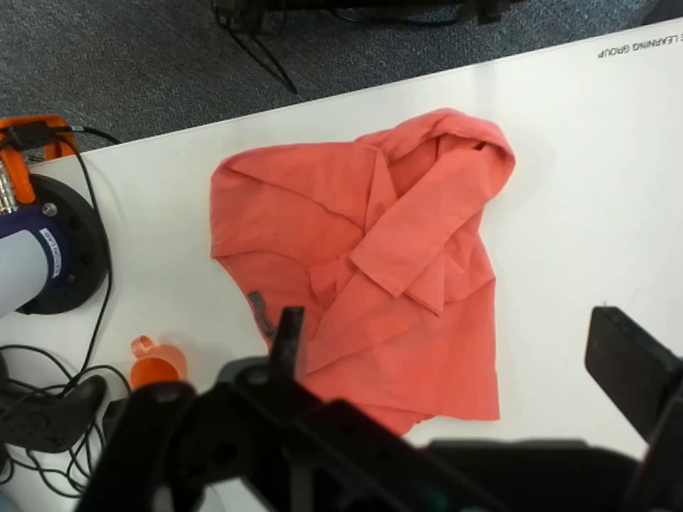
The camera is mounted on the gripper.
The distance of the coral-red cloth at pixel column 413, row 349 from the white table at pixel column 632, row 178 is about 0.295 m.
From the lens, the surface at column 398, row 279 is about 0.525 m away.
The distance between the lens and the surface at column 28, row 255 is 0.502 m.
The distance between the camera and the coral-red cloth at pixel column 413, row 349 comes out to 0.590 m.
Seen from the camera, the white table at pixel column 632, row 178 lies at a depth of 0.546 m.
